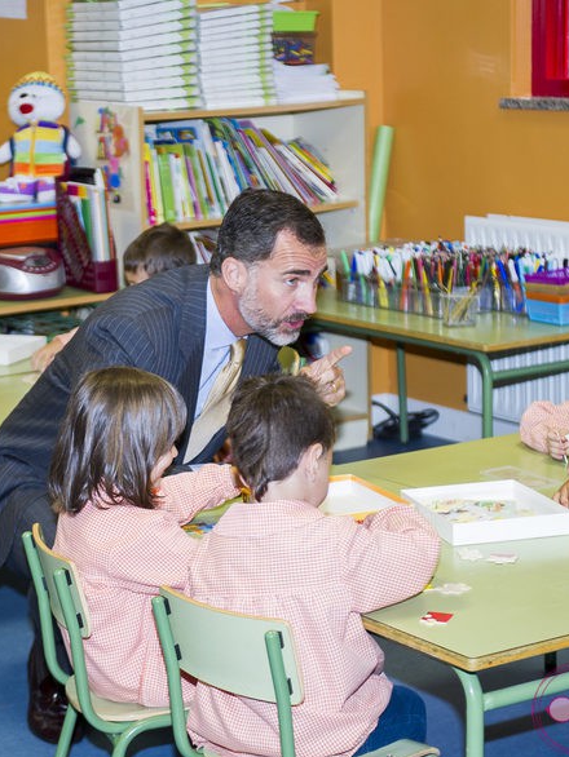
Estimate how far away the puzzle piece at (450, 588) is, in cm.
248.7
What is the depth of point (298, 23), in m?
5.801
